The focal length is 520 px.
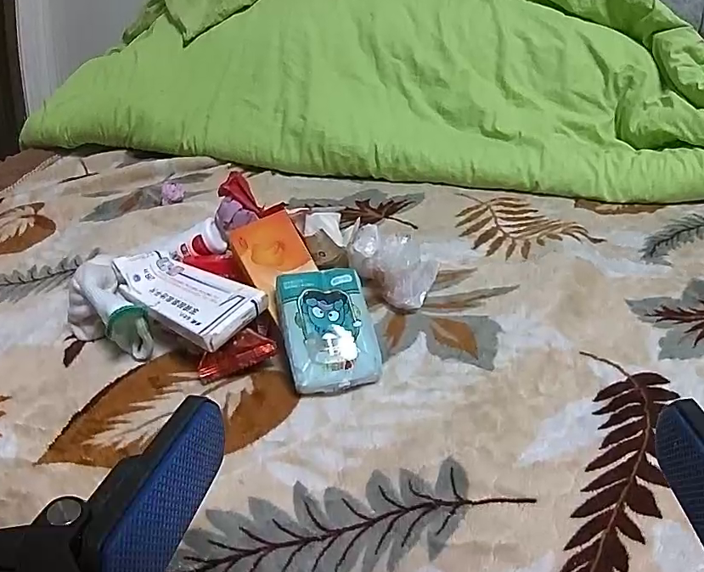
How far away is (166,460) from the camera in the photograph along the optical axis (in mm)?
92

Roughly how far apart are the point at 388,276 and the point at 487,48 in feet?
1.505

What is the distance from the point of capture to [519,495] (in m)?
0.239

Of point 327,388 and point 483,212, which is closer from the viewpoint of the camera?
point 327,388

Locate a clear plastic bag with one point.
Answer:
[396,263]

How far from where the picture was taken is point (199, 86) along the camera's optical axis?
68.3cm

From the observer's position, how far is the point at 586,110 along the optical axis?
25.57 inches

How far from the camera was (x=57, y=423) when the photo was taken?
0.284 meters

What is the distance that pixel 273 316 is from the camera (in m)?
0.343

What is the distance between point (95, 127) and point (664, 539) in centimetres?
82.8

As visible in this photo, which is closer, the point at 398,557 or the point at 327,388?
the point at 398,557

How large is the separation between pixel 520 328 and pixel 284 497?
209mm

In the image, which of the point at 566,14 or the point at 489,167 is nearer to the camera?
the point at 489,167

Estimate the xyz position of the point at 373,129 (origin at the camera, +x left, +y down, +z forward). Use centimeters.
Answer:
(-2.4, -19.7, 64.0)

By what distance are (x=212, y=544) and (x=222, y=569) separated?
1.4 centimetres

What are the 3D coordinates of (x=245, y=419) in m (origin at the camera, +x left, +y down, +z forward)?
(0.064, 0.078, 0.298)

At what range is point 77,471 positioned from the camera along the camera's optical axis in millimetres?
256

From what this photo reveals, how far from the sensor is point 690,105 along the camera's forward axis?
1.857 ft
